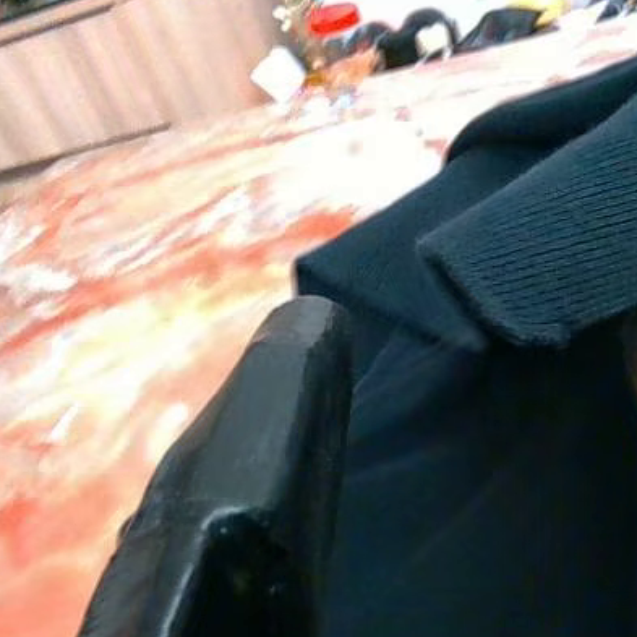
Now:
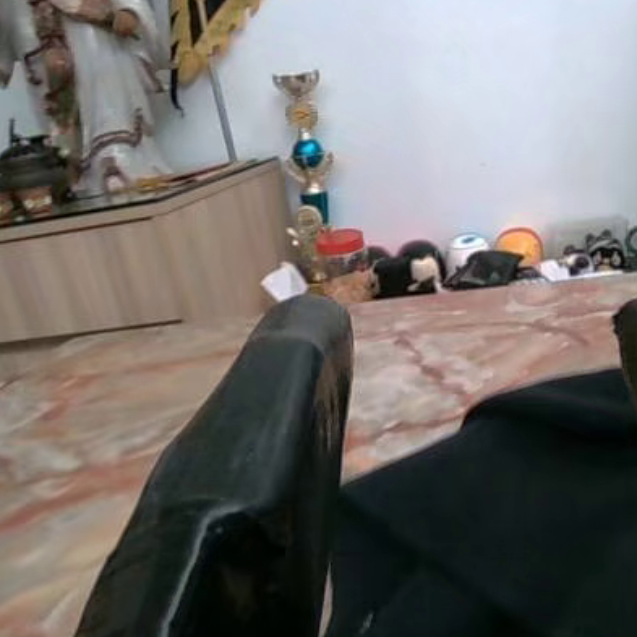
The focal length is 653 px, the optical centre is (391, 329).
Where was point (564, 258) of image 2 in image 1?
[592, 6]
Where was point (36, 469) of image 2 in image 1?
[33, 291]
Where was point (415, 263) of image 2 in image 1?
[422, 34]
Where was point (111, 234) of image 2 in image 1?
[71, 33]
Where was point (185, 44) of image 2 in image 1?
out of view
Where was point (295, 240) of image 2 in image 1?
[285, 24]
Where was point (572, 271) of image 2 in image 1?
[600, 19]
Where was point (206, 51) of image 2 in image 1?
out of view
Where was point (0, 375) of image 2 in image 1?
out of view
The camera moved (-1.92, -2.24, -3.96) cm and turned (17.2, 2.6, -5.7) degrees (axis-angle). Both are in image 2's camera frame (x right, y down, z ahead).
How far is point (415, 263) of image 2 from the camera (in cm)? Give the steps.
Same point in image 1: (422, 34)
Lens distortion: small
With the camera's turn undone = (422, 34) rotated by (-17.2, -2.6, 5.7) degrees = (408, 250)
Shift in y = 250 - 263 = -13 px
Pixels from centre = 250 - 329 = -79 px
Depth = (focal length × move down - pixels from centre × move ahead) / shift = (653 × (-2.24) - (-79) × (-3.96)) / (-13) = (-1462.72 - 312.84) / (-13) = -1775.56 / (-13) = 136.6 cm
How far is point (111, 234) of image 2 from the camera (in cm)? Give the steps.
Same point in image 1: (71, 33)
Lens distortion: small
With the camera's turn undone = (71, 33) rotated by (-17.2, -2.6, 5.7) degrees = (84, 214)
Shift in x = 84 - 111 = -27 px
Pixels from centre = 84 - 391 = -307 px
Depth = (focal length × move right - pixels from centre × move ahead) / shift = (653 × (-1.92) - (-307) × (-3.96)) / (-27) = (-1253.76 - 1215.72) / (-27) = -2469.48 / (-27) = 91.5 cm
